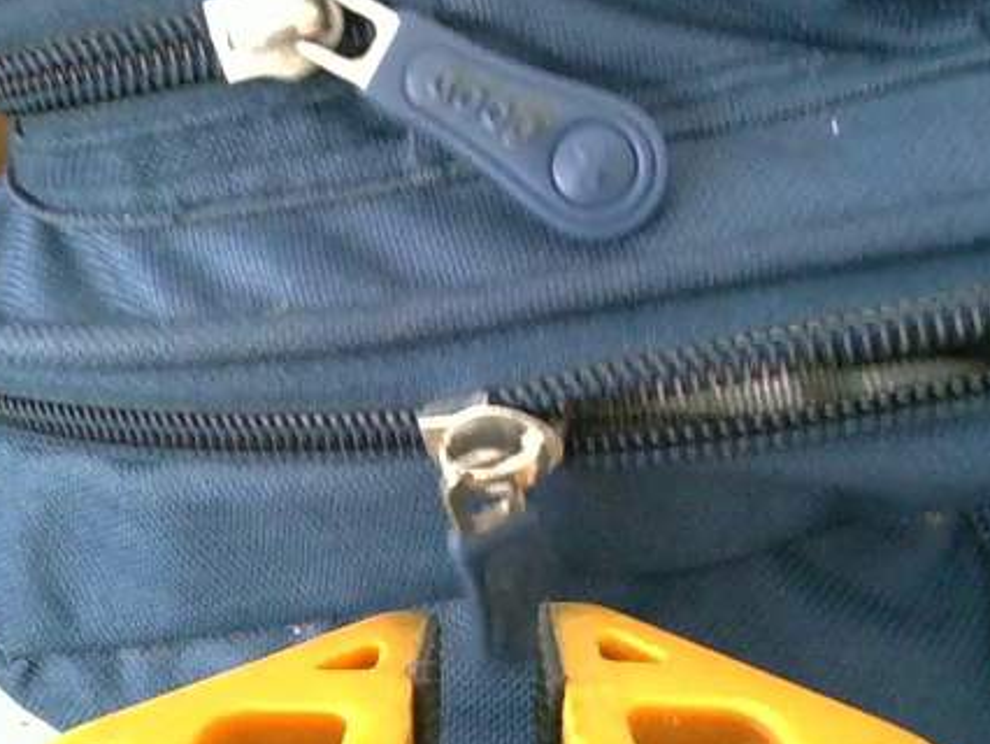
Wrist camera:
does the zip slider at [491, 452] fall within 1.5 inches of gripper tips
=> Yes.
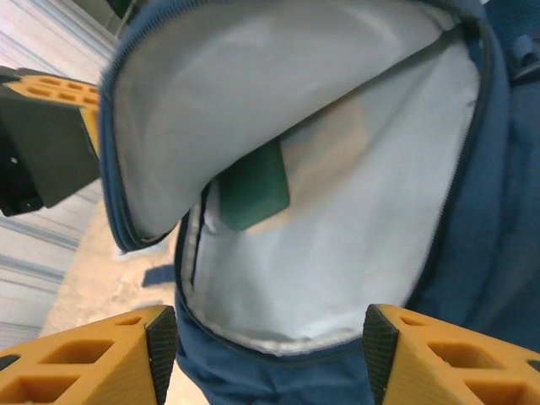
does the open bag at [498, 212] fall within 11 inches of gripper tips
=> Yes.
